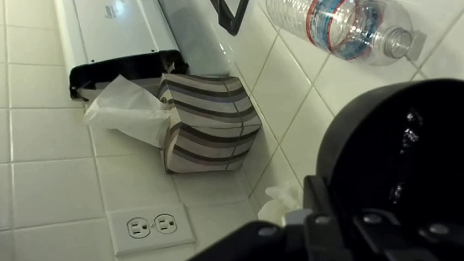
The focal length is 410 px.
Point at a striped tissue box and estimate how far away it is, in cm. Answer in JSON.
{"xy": [215, 123], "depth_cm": 58.3}
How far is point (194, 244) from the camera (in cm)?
58.3
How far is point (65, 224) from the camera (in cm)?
53.4
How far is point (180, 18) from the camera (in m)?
0.903
